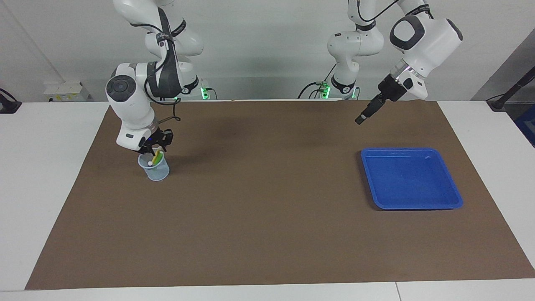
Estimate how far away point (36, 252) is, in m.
0.826
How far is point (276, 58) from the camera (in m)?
1.771
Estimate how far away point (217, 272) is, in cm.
80.6
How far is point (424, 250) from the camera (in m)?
0.850
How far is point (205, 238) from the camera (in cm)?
86.4
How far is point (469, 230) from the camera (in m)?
0.896
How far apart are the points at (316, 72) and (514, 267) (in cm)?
149.3
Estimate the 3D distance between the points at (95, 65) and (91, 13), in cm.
37.2
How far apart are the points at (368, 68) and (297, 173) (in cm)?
125.5
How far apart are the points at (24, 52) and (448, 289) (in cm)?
252.6
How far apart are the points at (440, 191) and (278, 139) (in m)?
0.660
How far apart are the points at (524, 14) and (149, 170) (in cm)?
233.1
